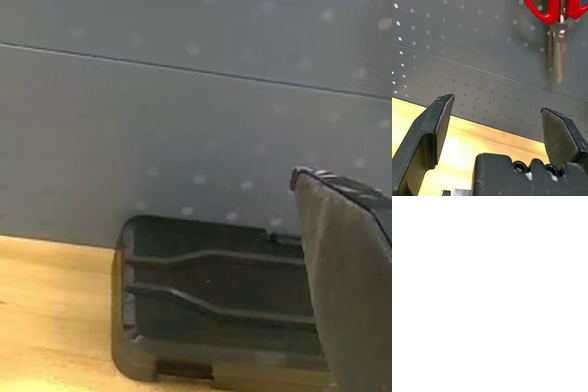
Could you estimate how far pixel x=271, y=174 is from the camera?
Around 0.328 meters.

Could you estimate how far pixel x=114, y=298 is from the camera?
Around 0.327 meters.

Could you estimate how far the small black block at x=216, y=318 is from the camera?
Around 0.310 meters.

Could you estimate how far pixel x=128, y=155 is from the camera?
Around 0.308 meters.

